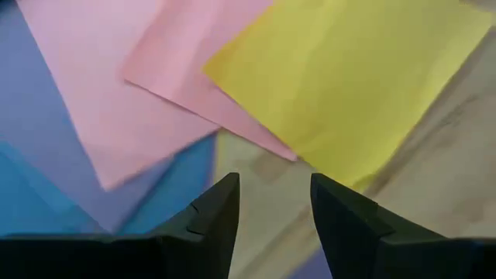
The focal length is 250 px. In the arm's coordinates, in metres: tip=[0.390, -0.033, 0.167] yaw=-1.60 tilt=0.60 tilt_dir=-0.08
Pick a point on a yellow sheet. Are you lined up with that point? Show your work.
Yellow sheet: pixel (339, 66)
Where the gripper would land if lowered vertically: (254, 198)
Gap right in the picture ≈ 0.106 m
Gap up in the picture ≈ 0.158 m
Picture right, in the arm's axes = (cos(yaw), sin(yaw)) = (cos(-1.60), sin(-1.60)) = (-0.029, -1.000)
Picture up, in the arm's axes = (-sin(yaw), cos(yaw)) = (1.000, -0.029)
Move = gap right × picture right + gap up × picture up = 0.106 × (-0.029, -1.000) + 0.158 × (1.000, -0.029) = (0.155, -0.111) m
New position = tip + move = (0.390, -0.033) + (0.155, -0.111) = (0.545, -0.144) m
Distance to move = √(0.155² + (-0.111)²) = 0.191 m
Lined up (within 0.02 m)? 0.191 ≥ 0.02, so no
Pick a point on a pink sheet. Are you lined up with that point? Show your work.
Pink sheet: pixel (195, 25)
Where the gripper would land if lowered vertically: (254, 198)
Gap right in the picture ≈ -0.074 m
Gap up in the picture ≈ 0.215 m
Picture right, in the arm's axes = (cos(yaw), sin(yaw)) = (cos(-1.60), sin(-1.60)) = (-0.029, -1.000)
Picture up, in the arm's axes = (-sin(yaw), cos(yaw)) = (1.000, -0.029)
Move = gap right × picture right + gap up × picture up = -0.074 × (-0.029, -1.000) + 0.215 × (1.000, -0.029) = (0.217, 0.068) m
New position = tip + move = (0.390, -0.033) + (0.217, 0.068) = (0.607, 0.035) m
Distance to move = √(0.217² + 0.068²) = 0.227 m
Lined up (within 0.02 m)? 0.227 ≥ 0.02, so no
